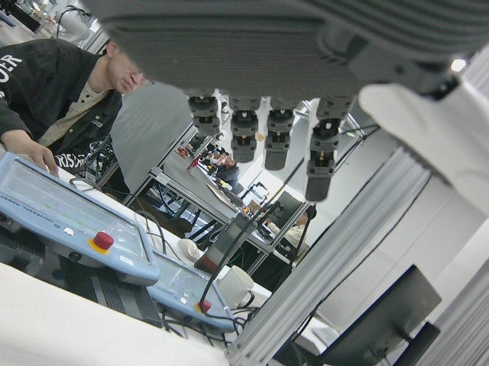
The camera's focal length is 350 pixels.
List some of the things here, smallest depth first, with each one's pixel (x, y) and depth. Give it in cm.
aluminum profile post: [393, 188]; 51.8 cm
black computer monitor: [390, 321]; 88.8 cm
white mug: [236, 284]; 99.2 cm

